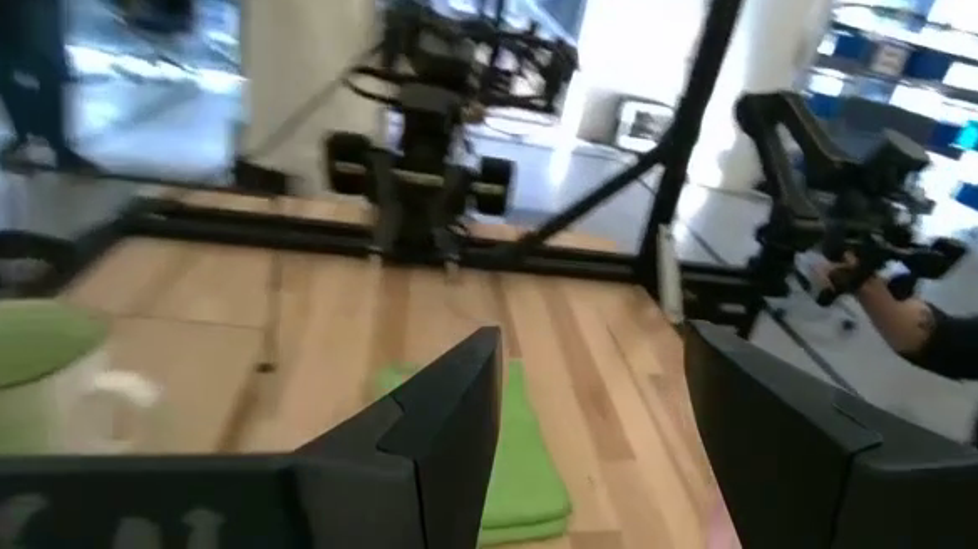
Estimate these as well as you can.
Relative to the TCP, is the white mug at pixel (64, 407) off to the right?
no
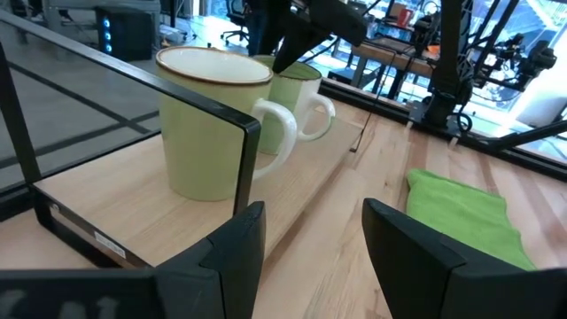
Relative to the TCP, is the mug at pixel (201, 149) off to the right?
no
